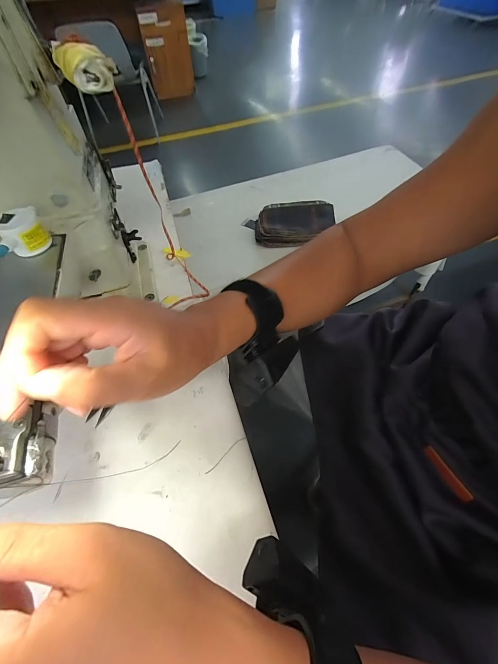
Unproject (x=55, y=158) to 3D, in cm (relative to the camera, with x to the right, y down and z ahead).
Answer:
(-18.9, -16.8, 29.2)

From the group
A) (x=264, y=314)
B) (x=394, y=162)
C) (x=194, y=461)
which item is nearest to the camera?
(x=264, y=314)

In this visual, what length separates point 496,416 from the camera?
0.316m

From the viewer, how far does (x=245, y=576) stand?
0.689 ft

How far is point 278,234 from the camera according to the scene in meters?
0.806

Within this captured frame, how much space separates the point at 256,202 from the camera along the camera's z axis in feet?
3.256

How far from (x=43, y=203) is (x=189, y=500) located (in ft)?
1.103

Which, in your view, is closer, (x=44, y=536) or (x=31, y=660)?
(x=31, y=660)

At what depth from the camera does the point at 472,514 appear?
0.343 meters

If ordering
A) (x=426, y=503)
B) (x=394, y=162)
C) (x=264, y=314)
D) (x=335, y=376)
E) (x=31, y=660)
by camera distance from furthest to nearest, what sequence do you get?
(x=394, y=162) > (x=335, y=376) > (x=426, y=503) > (x=264, y=314) > (x=31, y=660)

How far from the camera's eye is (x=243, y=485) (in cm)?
29.6

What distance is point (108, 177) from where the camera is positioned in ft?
1.354

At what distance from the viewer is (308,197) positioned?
115.1 centimetres

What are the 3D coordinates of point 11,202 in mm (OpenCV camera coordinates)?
(-240, -131, 303)

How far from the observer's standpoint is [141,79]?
85.34 inches

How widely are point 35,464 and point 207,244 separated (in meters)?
0.743

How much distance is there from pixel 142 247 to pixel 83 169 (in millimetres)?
190

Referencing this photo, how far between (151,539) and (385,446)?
1.155 feet

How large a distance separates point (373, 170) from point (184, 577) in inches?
51.95

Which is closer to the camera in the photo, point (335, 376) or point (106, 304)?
point (106, 304)

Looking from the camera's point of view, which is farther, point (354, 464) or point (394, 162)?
point (394, 162)

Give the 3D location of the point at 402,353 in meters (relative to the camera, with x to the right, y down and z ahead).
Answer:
(0.236, 0.033, 0.460)

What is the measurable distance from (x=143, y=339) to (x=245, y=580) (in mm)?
182
